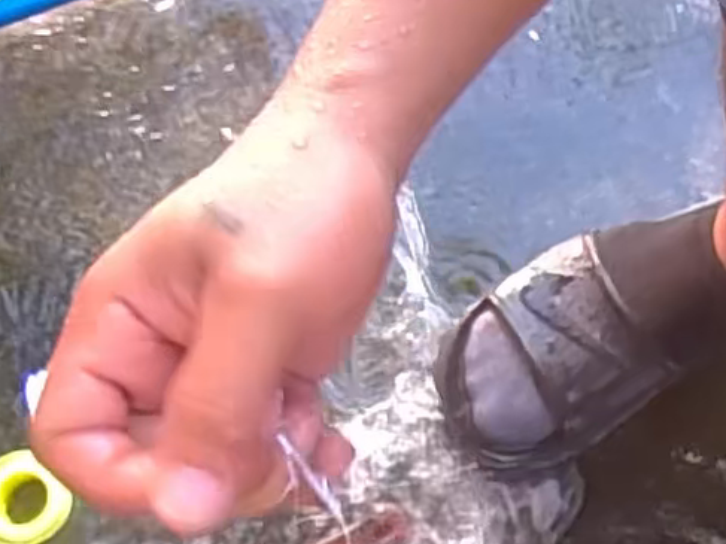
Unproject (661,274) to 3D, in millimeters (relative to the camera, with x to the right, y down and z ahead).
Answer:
(168, 2, 550)

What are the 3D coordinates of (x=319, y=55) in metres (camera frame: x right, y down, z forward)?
(-0.013, -0.063, 0.281)

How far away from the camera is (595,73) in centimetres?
67.3

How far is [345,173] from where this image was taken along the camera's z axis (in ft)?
0.851

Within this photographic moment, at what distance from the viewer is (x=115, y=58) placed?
673mm

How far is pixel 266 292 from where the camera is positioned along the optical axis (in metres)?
0.237

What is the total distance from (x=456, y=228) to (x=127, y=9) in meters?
0.283

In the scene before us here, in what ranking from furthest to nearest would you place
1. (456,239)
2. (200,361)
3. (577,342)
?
(456,239) > (577,342) > (200,361)

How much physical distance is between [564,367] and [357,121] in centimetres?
32.2

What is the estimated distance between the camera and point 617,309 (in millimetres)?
548

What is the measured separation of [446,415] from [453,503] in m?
0.051

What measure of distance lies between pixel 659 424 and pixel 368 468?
0.178 m

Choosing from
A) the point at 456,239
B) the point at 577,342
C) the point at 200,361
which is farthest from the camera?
the point at 456,239

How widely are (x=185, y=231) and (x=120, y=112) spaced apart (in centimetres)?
44.0

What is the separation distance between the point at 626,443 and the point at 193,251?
40.6cm

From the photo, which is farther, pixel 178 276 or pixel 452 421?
pixel 452 421

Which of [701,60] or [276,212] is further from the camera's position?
[701,60]

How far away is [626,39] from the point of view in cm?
68.4

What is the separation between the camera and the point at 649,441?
58.5cm

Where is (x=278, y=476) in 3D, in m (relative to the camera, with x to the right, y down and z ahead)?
(-0.023, 0.056, 0.266)

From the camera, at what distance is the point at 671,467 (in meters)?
0.581

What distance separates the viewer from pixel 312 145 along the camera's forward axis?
260 millimetres

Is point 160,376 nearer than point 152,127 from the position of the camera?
Yes
